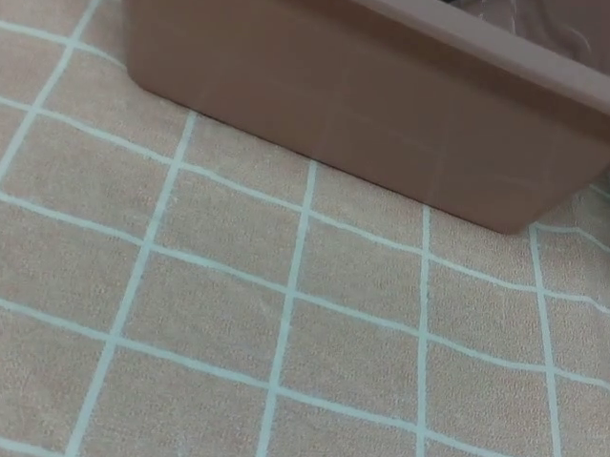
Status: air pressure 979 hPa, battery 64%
### For the spot at x=220, y=34 and the spot at x=238, y=382, which is farther from the camera?
the spot at x=220, y=34

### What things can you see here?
A brownish plastic container and a beige surface with pale grid lines.

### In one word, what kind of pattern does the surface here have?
Grid

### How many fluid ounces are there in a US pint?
16 fluid ounces

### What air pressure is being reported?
979 hPa

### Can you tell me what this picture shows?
A brownish-pink plastic container sits on a beige cloth-like surface patterned with a grid of pale lines.

